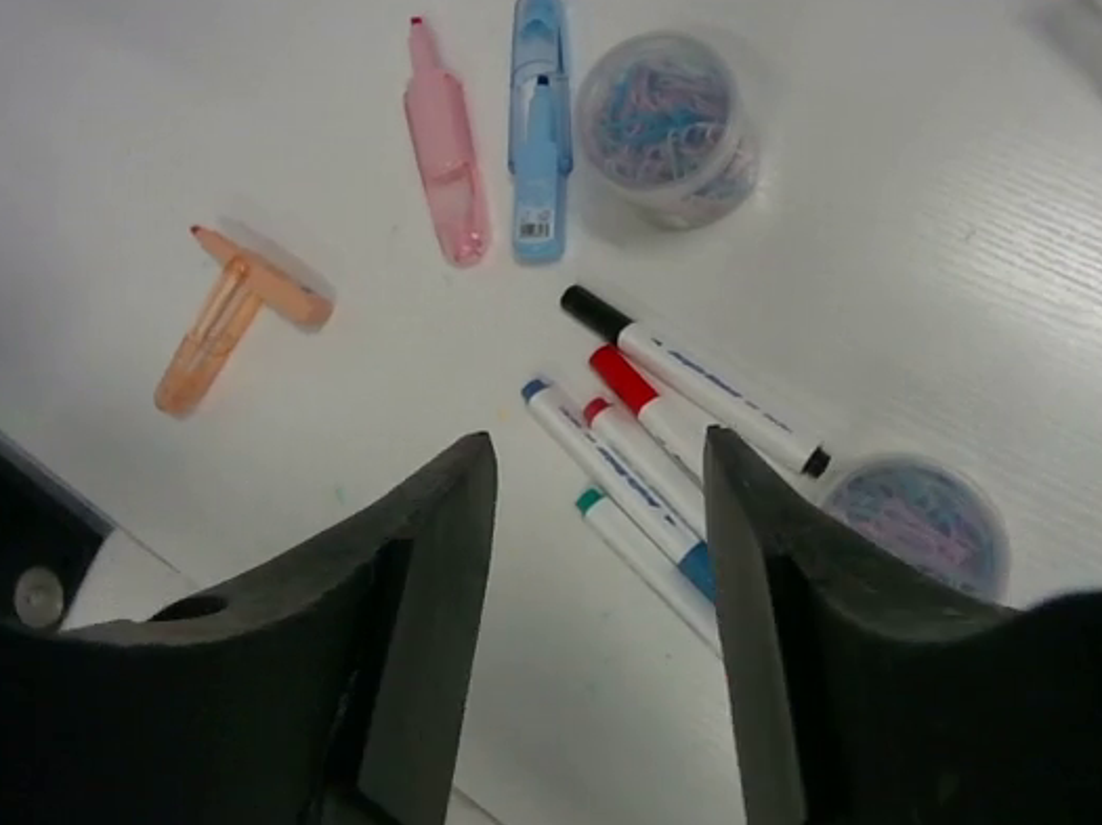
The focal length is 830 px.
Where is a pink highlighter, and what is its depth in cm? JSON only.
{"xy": [435, 95], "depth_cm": 36.3}
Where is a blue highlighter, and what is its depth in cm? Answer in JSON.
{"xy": [542, 106], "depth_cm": 34.9}
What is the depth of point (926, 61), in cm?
31.4
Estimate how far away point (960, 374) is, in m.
0.30
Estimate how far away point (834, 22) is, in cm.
32.6
